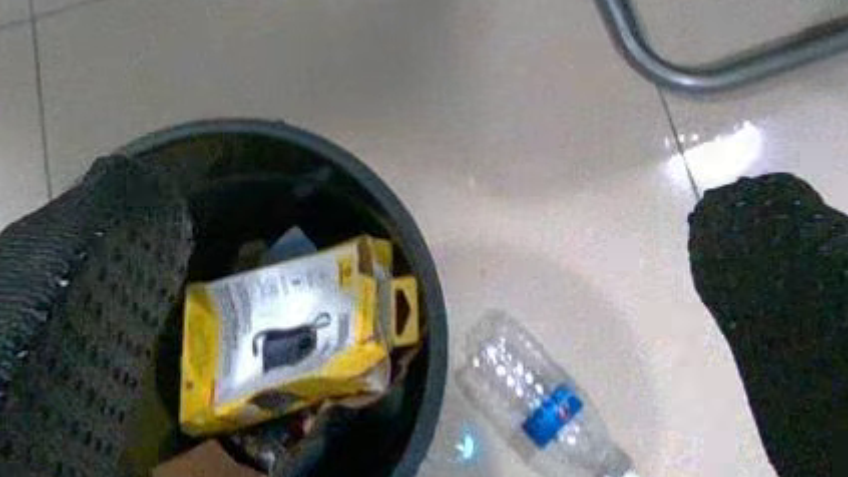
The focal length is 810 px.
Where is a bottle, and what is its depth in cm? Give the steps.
Location: (550, 421)
Endpoints: (515, 449), (579, 388)
Size in pixels = sqrt((579 - 515)**2 + (449 - 388)**2) = 88 px
Real size ~ 6.9 cm
Distance from the camera = focal length * real size / size in pixels = 810 * 6.9 / 88 = 63.5 cm
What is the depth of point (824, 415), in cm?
7.6
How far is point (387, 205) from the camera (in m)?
0.431
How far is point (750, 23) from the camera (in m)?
0.685
